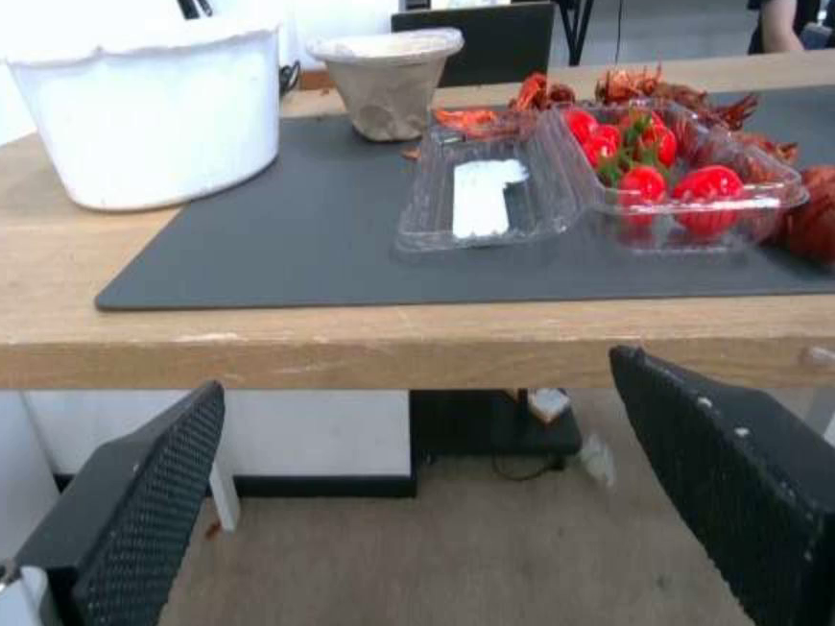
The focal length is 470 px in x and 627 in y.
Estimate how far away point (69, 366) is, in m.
0.241
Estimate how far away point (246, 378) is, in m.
0.231
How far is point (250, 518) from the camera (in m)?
1.116
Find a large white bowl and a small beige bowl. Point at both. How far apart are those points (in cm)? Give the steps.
Large white bowl: pixel (155, 109), depth ≈ 33.3 cm
Small beige bowl: pixel (388, 77), depth ≈ 40.2 cm
Gap in the image plane ≈ 17.5 cm
Depth gap = 40.2 − 33.3 = 6.9 cm
Total distance = √(gap in the image plane² + depth gap²) = √(17.5² + 6.9²) = 18.8 cm
